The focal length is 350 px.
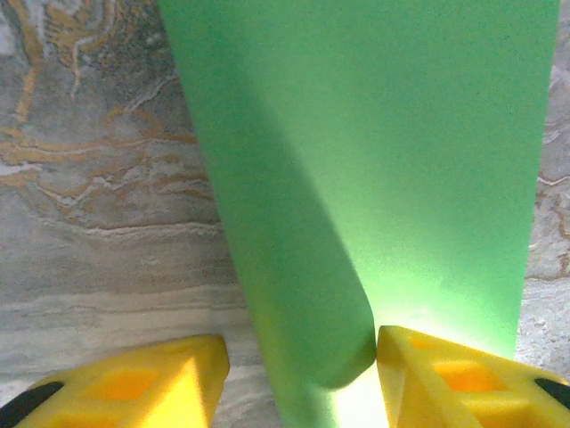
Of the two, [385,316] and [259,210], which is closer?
[259,210]

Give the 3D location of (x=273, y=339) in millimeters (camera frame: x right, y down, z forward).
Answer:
(-4, 33, 93)

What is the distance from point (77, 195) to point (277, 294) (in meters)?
0.049

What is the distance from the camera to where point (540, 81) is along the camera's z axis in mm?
90

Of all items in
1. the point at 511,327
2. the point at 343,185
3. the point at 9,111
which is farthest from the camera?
the point at 511,327

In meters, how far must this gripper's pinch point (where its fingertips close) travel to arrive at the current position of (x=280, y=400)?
0.022

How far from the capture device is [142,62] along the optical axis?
6.3 centimetres

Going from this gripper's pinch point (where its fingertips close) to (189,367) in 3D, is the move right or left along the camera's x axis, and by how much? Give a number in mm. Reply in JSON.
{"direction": "left", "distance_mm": 22}

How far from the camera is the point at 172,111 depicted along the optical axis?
68mm

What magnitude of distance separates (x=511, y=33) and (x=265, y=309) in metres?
0.090

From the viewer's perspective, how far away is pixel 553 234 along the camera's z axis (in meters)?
0.114

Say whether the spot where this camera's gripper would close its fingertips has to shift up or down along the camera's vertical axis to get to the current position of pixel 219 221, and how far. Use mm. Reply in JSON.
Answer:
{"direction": "up", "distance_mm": 33}

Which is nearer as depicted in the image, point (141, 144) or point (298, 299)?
point (141, 144)

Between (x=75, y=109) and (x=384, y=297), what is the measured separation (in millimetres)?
85

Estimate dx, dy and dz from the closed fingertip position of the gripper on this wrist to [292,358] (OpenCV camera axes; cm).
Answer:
(0.0, 0.5, 0.4)

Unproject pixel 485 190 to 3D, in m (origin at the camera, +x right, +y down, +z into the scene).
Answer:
(0.054, -0.007, 0.096)

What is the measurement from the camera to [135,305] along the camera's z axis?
0.079 metres

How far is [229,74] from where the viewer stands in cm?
6.8

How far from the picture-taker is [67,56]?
0.060m

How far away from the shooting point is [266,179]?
7.7 centimetres

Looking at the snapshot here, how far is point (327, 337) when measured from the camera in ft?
0.313

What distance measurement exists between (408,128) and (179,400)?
0.077 m

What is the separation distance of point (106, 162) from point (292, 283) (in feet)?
0.163

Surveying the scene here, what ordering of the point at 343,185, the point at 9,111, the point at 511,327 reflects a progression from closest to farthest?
the point at 9,111
the point at 343,185
the point at 511,327

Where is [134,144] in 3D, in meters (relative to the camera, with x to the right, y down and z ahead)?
(-0.030, -0.014, 0.068)

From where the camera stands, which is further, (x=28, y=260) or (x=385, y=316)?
(x=385, y=316)

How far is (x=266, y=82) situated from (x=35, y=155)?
0.149 feet
